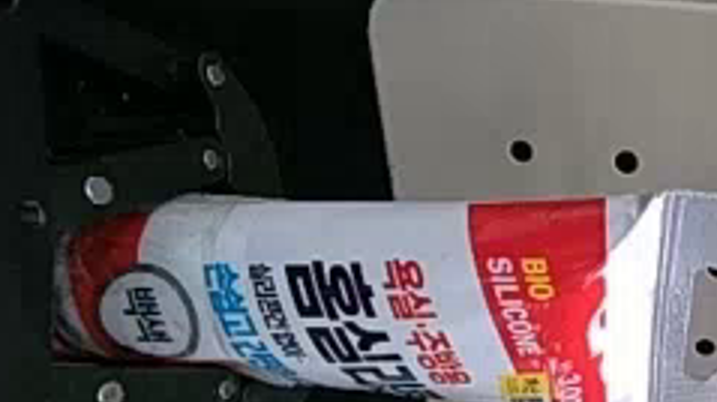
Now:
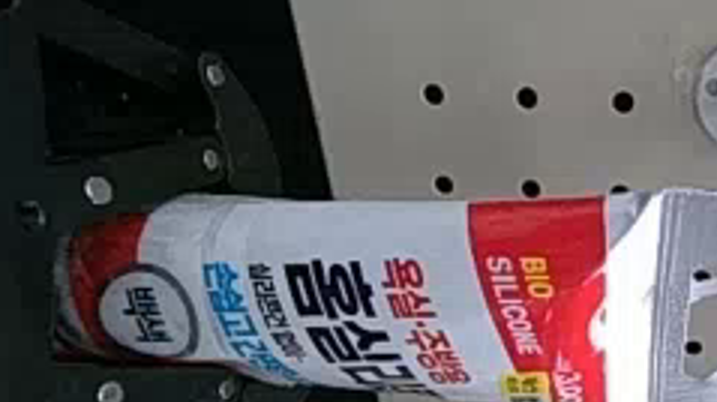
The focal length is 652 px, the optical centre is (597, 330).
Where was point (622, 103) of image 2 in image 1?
out of view
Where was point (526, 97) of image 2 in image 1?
[625, 160]
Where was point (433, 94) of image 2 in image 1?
[520, 151]
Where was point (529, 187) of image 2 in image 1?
hidden
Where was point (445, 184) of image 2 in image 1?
hidden
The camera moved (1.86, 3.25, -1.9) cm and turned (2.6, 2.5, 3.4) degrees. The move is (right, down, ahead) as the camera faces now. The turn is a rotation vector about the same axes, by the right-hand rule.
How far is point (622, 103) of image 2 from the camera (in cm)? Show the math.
Match in image 1: out of view, so can't triangulate
Estimated depth ~ 19.6 cm
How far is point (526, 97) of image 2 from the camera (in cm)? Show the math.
Match in image 1: (625, 160)
Lens distortion: small
With the camera's turn undone = (625, 160) rotated by (-2.6, -2.5, -3.4) degrees = (587, 191)
Parallax in y = 191 - 97 = 94 px
Pixels from centre = 191 - 330 = -139 px
Depth = (focal length * move down - pixels from centre * move ahead) / parallax = (652 * 3.25 - (-139) * (-1.9)) / 94 = (2119 - 264.1) / 94 = 1854.9 / 94 = 19.7 cm
